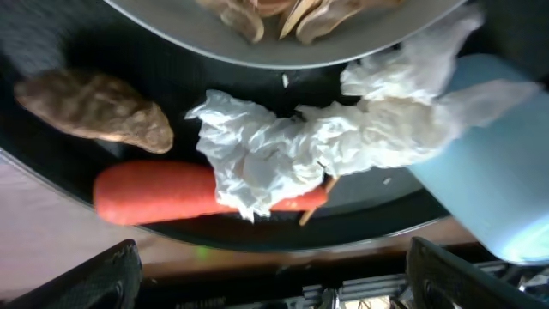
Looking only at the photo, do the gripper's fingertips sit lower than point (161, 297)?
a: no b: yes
a
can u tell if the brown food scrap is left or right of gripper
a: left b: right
a
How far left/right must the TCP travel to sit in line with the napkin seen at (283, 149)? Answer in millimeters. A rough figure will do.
Right 4 mm
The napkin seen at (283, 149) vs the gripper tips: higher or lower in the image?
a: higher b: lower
a
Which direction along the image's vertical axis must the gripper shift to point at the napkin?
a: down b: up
b
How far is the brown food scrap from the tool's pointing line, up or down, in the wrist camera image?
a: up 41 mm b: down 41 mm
a
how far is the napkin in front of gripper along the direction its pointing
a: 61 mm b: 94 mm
a
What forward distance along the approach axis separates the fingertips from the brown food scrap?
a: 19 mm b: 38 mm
b
